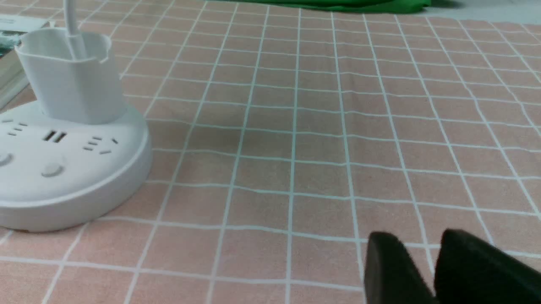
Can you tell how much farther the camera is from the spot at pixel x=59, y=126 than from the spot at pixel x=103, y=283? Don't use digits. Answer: Six centimetres.
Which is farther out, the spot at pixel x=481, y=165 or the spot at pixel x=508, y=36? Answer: The spot at pixel x=508, y=36.
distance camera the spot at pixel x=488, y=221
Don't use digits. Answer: Twenty-nine centimetres.
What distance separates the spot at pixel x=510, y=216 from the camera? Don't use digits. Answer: Twenty-nine centimetres.
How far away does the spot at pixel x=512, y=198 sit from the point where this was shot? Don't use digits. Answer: Thirty centimetres.
